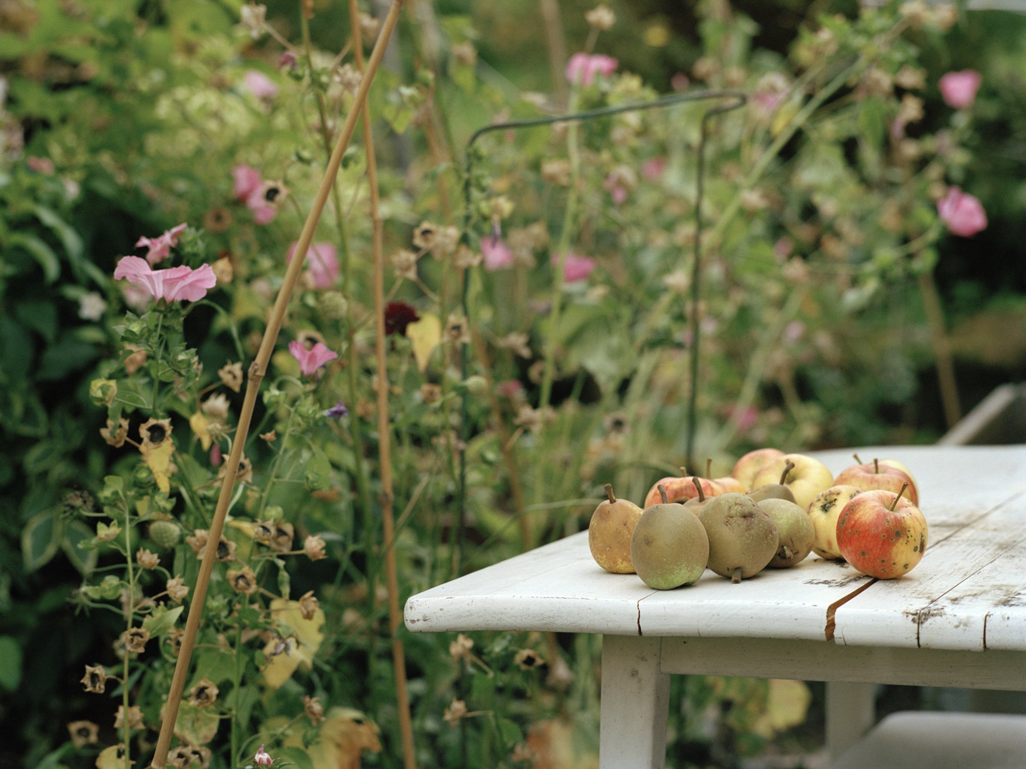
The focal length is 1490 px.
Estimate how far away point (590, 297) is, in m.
1.900
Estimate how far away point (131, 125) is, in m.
1.904
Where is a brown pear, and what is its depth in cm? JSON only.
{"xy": [613, 532], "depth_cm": 116.6}
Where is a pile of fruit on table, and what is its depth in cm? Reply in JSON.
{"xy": [763, 522], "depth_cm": 112.4}
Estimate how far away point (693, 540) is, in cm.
109.5
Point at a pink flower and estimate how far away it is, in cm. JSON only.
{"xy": [167, 279], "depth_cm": 117.7}
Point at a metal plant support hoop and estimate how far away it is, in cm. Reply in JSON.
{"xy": [695, 267], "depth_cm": 167.6}
